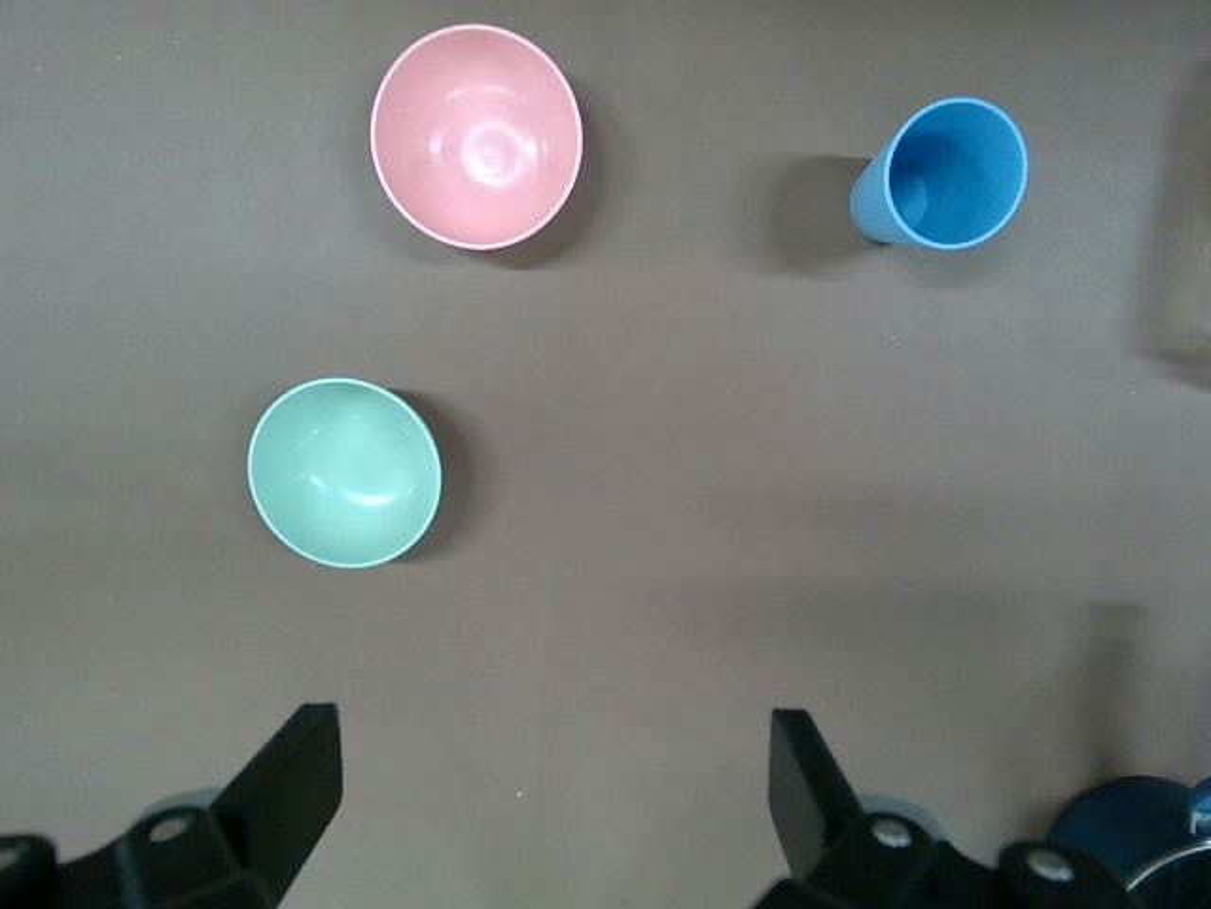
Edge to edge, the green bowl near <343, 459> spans 0.13 meters.
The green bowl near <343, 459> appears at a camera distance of 0.55 meters.
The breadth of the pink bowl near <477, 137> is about 0.13 meters.
